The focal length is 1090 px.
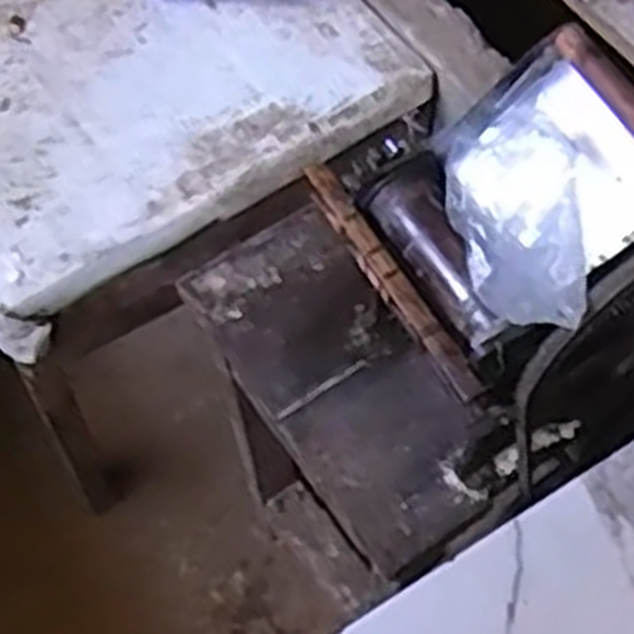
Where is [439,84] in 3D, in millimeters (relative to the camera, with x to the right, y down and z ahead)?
(141, -267, 1235)

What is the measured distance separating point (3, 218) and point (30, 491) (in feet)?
1.962

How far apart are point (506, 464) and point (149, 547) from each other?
756mm

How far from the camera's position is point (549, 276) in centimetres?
70.1

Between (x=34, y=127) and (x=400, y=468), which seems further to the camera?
(x=34, y=127)

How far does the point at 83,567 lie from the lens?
5.148 feet

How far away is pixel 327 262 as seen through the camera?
107.0cm

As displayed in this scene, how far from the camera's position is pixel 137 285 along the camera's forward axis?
115.9 cm

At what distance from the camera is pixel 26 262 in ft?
3.576

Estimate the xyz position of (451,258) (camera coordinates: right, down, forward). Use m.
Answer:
(0.099, -0.044, 0.797)

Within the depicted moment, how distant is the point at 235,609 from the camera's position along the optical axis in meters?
1.533

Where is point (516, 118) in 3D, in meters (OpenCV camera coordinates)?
(0.155, -0.154, 0.832)

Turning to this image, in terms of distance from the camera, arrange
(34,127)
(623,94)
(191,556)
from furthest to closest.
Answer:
(191,556), (34,127), (623,94)

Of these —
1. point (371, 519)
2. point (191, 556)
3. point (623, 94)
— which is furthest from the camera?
point (191, 556)

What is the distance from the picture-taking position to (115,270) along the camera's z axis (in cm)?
112.3

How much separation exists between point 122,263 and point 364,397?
0.300 meters

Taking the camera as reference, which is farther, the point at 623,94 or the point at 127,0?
the point at 127,0

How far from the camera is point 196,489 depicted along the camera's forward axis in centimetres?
158.3

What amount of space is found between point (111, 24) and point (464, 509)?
687 mm

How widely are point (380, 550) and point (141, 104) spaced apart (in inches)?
21.60

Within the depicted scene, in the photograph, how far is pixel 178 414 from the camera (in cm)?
165.3

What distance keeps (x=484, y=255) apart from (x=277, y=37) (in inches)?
22.44

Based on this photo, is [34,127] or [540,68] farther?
[34,127]
